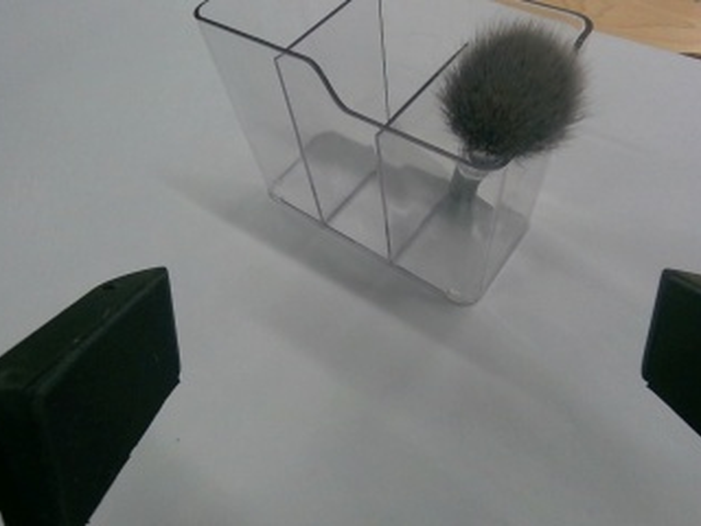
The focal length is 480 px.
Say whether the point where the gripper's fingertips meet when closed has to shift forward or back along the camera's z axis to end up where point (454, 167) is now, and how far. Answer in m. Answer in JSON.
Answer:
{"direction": "forward", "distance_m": 0.032}

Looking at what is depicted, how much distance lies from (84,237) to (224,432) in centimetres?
14.2

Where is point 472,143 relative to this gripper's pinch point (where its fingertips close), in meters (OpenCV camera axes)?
(0.013, -0.033, -0.014)

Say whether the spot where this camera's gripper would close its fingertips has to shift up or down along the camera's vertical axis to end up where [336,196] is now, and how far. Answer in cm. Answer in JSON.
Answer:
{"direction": "up", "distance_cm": 3.8}

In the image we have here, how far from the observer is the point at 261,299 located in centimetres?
22.4

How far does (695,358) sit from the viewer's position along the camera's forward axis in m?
0.081

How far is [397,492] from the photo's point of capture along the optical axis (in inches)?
6.80

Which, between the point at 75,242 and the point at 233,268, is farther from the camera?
the point at 75,242

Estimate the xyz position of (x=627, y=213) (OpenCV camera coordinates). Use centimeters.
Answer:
(13.3, -2.4, 22.3)

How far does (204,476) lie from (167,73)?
0.271m

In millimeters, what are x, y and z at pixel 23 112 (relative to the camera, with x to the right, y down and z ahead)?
(-225, -103, 330)

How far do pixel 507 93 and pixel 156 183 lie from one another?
232mm

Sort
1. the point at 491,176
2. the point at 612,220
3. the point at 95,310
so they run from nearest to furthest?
the point at 95,310 → the point at 491,176 → the point at 612,220

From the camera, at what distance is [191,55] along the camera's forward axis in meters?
0.342

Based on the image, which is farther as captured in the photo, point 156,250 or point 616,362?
point 156,250

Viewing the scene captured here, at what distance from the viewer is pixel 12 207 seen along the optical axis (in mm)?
281

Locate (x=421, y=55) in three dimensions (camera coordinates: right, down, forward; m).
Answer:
(0.030, -0.087, 0.198)

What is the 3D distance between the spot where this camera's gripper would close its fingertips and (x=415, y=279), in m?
0.108

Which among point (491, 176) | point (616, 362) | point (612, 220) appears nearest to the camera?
point (491, 176)

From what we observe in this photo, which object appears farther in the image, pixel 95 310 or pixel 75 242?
pixel 75 242

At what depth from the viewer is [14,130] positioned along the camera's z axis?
32.0 centimetres

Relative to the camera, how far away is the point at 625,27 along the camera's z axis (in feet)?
1.083

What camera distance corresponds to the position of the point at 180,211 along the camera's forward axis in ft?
0.855

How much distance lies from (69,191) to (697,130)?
0.352 m

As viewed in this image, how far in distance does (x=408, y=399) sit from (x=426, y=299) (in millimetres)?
46

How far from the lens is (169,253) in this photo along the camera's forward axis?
0.246m

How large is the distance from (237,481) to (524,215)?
0.514 feet
